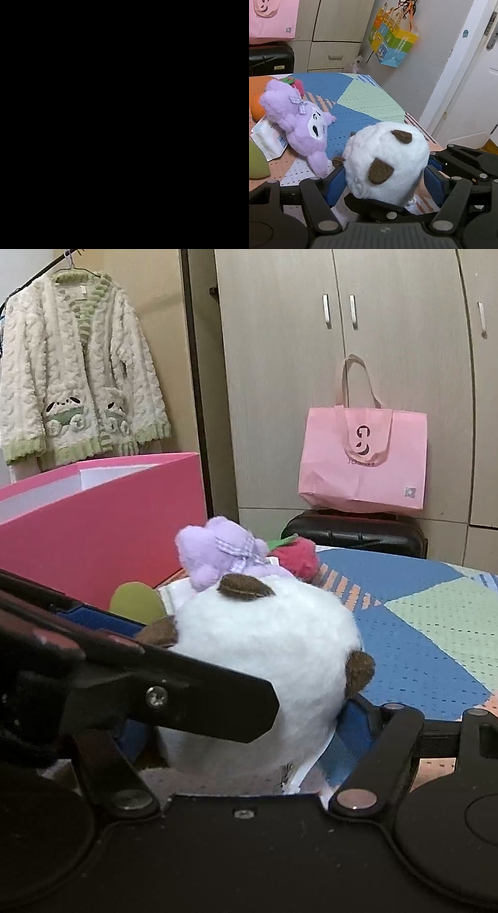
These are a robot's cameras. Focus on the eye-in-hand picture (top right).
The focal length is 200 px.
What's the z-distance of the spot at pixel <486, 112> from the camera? Depth: 44.4 in.
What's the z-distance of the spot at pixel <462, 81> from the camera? Depth: 32.3 in.
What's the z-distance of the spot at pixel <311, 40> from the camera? Depth: 39.5 in.
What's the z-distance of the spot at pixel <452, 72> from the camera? Depth: 30.1 in.
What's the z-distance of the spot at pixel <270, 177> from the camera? Depth: 7.5 in.
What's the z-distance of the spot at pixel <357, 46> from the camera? Depth: 47.5 in.
